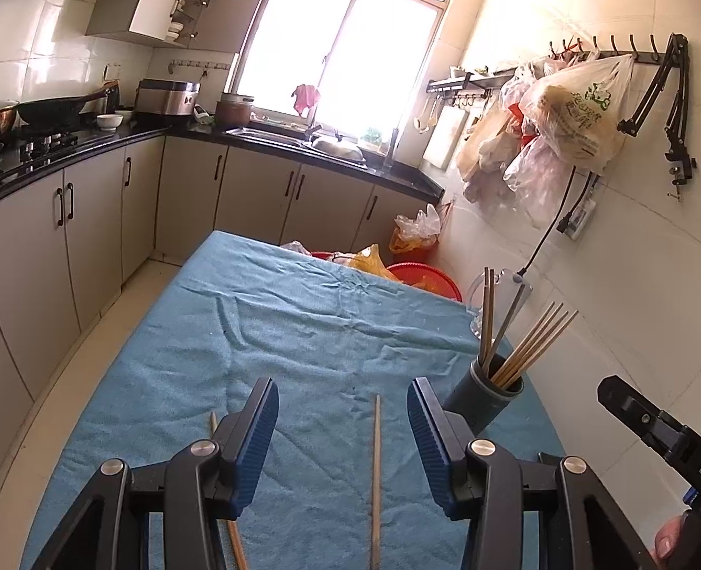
Operator: how far past pixel (199,486) is pixel (113,110), depth-wise
Round it. Spell it out.
Robot: One hundred nine centimetres
Operator: Estimate the camera's range to pixel (349,402). Round it. Spell it out.
Robot: Thirty-nine centimetres
Operator: How far away does pixel (562,360) sit from the point where this was shot? Round it. Spell it out.
Robot: Sixty-three centimetres
